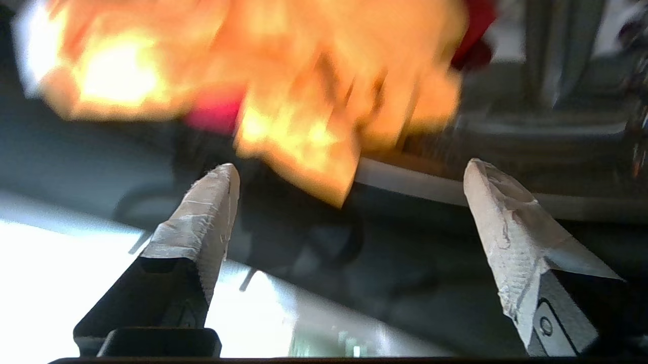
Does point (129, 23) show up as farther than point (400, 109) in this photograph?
No

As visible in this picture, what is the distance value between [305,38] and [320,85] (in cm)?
3.1

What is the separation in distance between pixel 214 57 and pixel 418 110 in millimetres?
143

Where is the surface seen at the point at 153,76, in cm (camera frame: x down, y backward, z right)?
(-5.6, -17.6, -9.1)

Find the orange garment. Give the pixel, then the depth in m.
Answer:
(283, 76), 0.206 m

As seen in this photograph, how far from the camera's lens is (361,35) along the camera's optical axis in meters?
0.204

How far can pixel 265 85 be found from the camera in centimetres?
20.6

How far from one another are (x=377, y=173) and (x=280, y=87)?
91 mm

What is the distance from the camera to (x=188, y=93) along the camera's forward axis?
19.0cm

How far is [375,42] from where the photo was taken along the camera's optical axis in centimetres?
20.8

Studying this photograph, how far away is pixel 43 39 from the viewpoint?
156 millimetres

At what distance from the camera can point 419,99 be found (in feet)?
0.770

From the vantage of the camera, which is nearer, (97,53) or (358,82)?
(97,53)

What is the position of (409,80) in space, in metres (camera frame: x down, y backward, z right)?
(-0.070, -0.226, 0.060)

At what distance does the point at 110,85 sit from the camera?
0.170 metres

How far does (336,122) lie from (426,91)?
0.068 metres

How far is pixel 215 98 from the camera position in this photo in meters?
0.205
